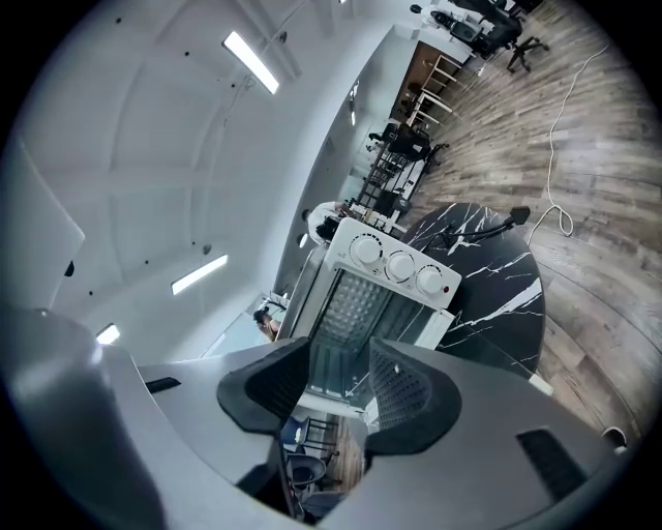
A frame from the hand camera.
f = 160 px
(1) Could you estimate how far the spot at pixel <379, 234> is from the camera, in metres? Answer in JSON.
Solution: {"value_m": 0.23}
(2) How far is the spot at pixel <267, 285> from me, looking through this camera, in metres? Answer in JSON.
Solution: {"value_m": 3.98}
(3) Which one is closer up, the rack @ <358, 389> or the spot at pixel <326, 275>? Answer in JSON.
Solution: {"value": "spot at pixel <326, 275>"}
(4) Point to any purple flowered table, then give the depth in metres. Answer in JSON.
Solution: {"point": null, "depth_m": null}
